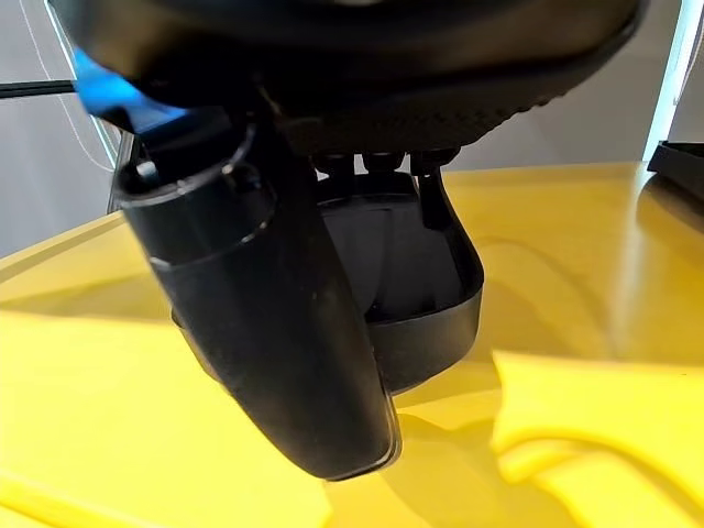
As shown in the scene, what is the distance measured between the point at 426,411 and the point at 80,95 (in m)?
0.142

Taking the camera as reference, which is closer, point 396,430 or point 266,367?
point 266,367

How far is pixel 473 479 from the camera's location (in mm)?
116

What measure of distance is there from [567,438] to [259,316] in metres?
0.129

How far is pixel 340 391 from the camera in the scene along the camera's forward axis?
7.2cm

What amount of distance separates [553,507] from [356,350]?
9.2 centimetres

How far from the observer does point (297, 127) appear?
63 millimetres

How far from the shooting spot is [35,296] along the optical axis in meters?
0.307

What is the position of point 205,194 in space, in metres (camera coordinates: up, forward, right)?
(0.012, 0.049, -0.022)

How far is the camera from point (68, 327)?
0.810 ft

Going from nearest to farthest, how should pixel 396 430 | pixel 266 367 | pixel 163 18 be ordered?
pixel 163 18 → pixel 266 367 → pixel 396 430

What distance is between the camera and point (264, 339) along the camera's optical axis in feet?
0.201

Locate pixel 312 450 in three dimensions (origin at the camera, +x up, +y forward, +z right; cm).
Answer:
(-4.1, 7.6, -0.9)

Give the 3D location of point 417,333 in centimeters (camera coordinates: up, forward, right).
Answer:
(-1.8, 9.7, 1.9)

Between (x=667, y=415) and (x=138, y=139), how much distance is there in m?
0.190

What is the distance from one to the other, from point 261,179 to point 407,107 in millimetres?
30

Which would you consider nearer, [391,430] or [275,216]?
[275,216]

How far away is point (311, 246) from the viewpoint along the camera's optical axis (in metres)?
0.062

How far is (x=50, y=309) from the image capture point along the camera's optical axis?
0.911ft

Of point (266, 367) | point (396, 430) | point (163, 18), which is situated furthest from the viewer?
point (396, 430)

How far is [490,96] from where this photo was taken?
0.058m
